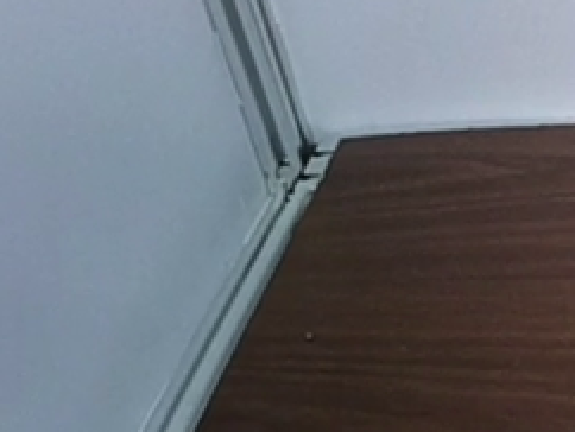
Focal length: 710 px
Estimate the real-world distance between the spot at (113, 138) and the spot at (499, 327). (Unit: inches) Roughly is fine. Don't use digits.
Eight inches.

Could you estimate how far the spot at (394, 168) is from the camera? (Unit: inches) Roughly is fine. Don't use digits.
Seventeen inches.

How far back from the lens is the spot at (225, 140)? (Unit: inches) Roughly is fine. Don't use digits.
Seventeen inches.

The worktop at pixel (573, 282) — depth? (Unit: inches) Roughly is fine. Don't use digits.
Twelve inches.

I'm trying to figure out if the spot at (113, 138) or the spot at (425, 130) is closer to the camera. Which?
The spot at (113, 138).

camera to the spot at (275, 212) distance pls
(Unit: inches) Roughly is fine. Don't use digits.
Seventeen inches.

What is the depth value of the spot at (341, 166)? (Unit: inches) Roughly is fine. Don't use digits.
Seventeen inches.

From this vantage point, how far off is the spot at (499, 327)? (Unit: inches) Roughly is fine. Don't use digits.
Eleven inches.

